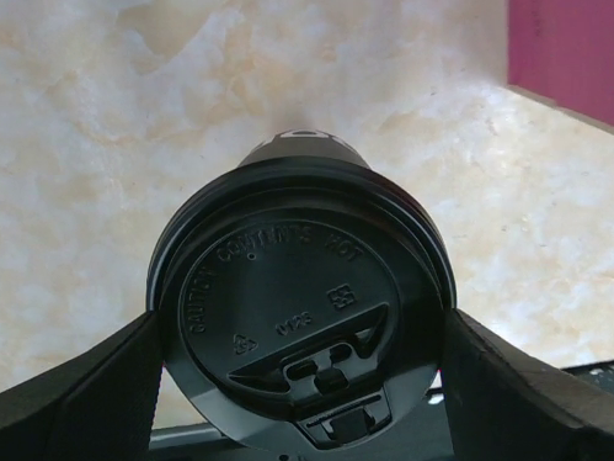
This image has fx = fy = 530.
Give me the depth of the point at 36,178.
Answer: Approximately 279 mm.
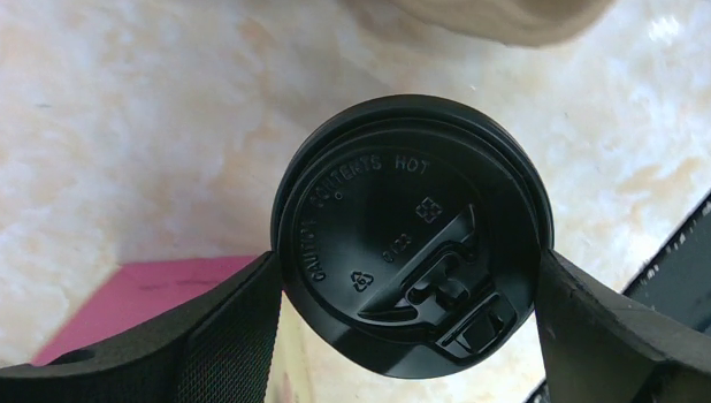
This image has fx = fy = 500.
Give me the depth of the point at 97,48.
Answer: Approximately 280 mm.
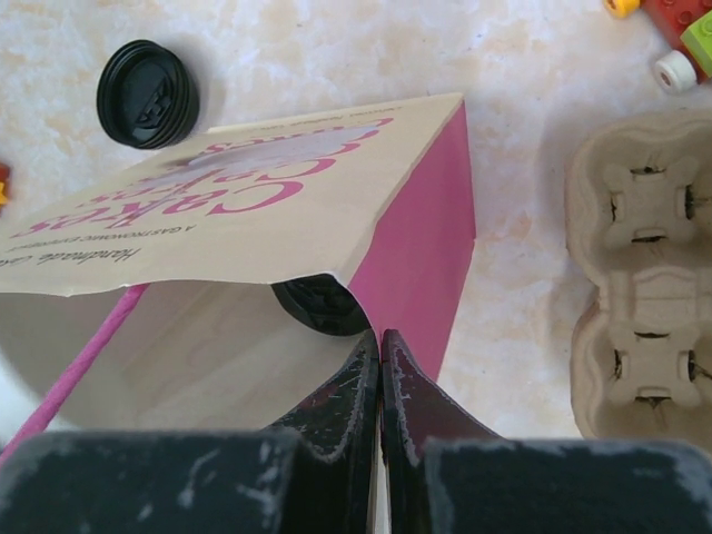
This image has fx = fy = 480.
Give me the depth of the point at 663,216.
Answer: Approximately 299 mm.
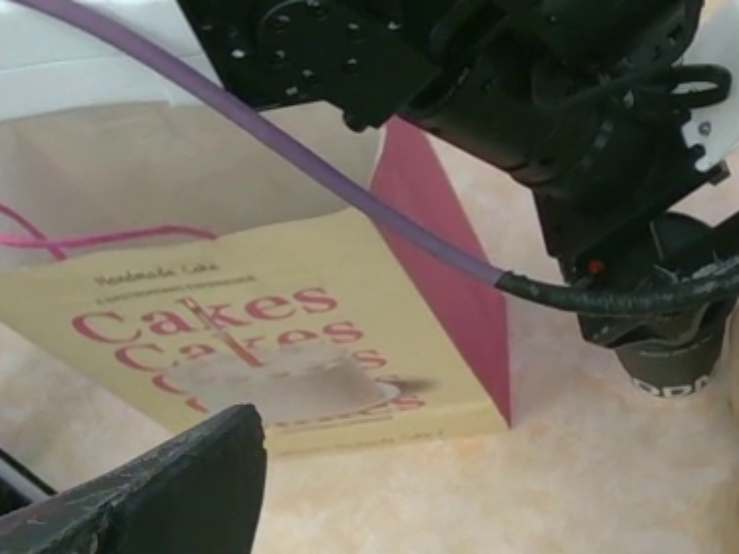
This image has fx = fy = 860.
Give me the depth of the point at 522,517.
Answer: Approximately 541 mm.
